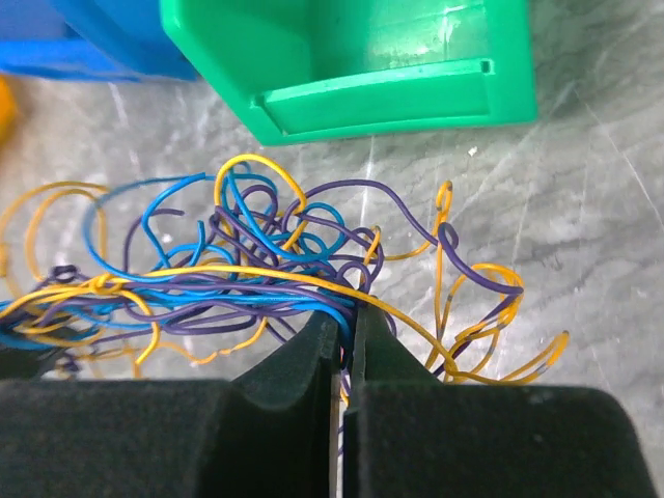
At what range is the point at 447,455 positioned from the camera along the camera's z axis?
0.097 feet

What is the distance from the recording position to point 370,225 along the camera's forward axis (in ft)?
0.735

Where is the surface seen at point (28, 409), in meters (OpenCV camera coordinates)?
(-0.022, 0.011, 0.034)

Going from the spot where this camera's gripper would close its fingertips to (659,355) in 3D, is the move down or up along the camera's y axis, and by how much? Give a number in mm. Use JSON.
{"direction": "down", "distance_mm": 25}

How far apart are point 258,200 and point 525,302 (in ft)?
0.478

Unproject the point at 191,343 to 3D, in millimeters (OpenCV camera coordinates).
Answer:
(-92, 63, 307)

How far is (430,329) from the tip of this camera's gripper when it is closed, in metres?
0.082

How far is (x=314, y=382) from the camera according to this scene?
0.076m

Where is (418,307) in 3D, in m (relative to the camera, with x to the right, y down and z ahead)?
(0.043, 0.029, 0.218)

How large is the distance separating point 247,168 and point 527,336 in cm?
16.8

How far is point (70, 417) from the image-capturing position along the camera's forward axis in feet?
0.110

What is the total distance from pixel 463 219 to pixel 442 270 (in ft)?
0.086

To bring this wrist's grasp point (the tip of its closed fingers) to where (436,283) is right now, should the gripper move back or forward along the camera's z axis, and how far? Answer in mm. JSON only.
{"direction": "forward", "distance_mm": 61}

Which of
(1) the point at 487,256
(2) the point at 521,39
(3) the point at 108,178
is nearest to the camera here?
(2) the point at 521,39

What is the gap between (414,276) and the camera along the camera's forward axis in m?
0.217

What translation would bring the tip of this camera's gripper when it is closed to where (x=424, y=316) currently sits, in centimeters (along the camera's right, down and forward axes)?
(3.8, 1.5, 6.8)

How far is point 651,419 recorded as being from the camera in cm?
17.3

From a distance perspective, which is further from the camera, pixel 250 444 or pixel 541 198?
pixel 541 198

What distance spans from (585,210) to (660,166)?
3.0cm

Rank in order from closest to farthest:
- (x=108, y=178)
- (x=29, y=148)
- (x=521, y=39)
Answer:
1. (x=521, y=39)
2. (x=108, y=178)
3. (x=29, y=148)

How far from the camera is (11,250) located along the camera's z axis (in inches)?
15.82

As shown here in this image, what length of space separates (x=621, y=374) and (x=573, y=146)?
0.096 m

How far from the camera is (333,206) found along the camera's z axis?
0.232 meters

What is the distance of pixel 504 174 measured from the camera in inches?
7.35

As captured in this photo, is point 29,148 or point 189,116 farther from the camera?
point 29,148

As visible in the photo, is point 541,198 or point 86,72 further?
point 86,72

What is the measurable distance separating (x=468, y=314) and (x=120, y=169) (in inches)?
9.64
